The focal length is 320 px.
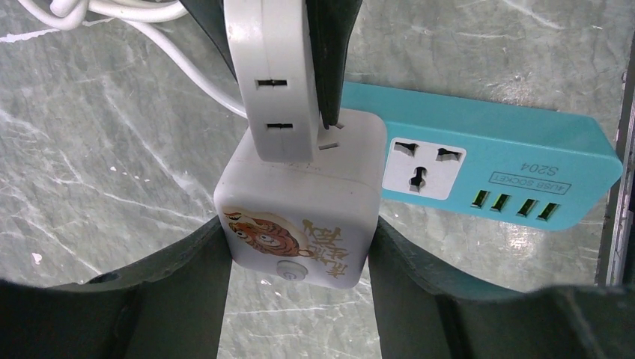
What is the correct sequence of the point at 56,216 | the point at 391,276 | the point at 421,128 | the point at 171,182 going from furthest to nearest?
the point at 56,216 → the point at 171,182 → the point at 421,128 → the point at 391,276

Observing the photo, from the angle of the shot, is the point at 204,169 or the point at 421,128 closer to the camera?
the point at 421,128

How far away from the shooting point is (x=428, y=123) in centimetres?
14.5

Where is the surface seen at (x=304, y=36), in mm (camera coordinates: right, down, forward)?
(-3, -32, 70)

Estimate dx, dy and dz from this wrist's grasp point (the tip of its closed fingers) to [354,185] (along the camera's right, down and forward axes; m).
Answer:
(0.019, -0.016, -0.039)

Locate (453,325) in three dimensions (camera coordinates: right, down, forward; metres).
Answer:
(0.024, 0.026, 0.057)

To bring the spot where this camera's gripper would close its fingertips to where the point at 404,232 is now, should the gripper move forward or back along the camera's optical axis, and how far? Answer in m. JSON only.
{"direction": "forward", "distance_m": 0.058}

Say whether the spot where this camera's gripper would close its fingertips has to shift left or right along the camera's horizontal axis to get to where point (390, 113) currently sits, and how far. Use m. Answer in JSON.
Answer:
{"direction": "right", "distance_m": 0.041}

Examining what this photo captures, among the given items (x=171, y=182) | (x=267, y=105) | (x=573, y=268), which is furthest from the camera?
(x=171, y=182)

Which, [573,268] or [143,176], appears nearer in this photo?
[573,268]

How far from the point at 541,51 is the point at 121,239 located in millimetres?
314

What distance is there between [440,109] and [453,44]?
0.151 feet

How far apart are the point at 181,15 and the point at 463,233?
0.220 m

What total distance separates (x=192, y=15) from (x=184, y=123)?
15.6 cm

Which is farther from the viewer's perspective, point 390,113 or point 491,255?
point 491,255

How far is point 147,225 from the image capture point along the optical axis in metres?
0.253

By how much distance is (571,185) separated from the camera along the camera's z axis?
0.142 meters

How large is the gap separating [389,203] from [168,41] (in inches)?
6.87

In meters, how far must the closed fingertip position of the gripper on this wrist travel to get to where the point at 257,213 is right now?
0.040

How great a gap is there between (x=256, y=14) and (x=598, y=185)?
15.7 centimetres

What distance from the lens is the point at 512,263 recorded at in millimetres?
198

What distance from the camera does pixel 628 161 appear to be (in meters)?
0.171

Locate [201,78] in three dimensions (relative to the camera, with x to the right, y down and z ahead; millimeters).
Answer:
(-75, -67, 208)

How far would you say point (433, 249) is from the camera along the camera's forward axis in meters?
0.207

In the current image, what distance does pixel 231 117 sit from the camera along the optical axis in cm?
21.2

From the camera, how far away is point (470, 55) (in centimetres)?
17.2

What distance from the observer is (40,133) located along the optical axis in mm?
251
